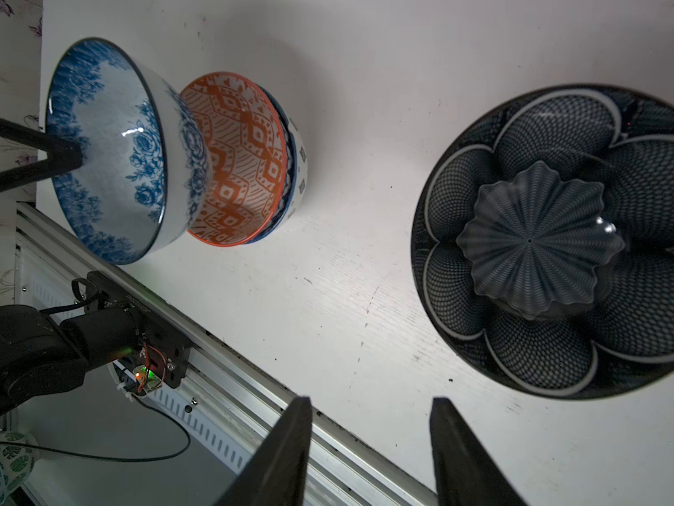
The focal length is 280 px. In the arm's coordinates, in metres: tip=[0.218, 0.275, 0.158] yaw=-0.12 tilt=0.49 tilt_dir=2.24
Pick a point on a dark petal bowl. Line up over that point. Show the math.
Dark petal bowl: at (666, 194)
Where the gripper would land: (429, 294)
Offset right in the image ≈ 0.101 m
Offset up in the image ≈ 0.070 m
Image right, in the arm's axes = (cos(yaw), sin(yaw)) = (cos(-0.12), sin(-0.12)) = (0.993, -0.120)
Image up, in the arm's axes = (-sin(yaw), cos(yaw)) = (0.120, 0.993)
Move = offset right × image right + offset up × image up = 0.101 × (0.993, -0.120) + 0.070 × (0.120, 0.993) = (0.109, 0.057) m
New position = tip + move = (0.218, 0.275) + (0.109, 0.057) = (0.327, 0.332) m
Distance to move = √(0.109² + 0.057²) = 0.123 m
Lined up before the move (within 0.02 m)? 0.123 ≥ 0.02, so no
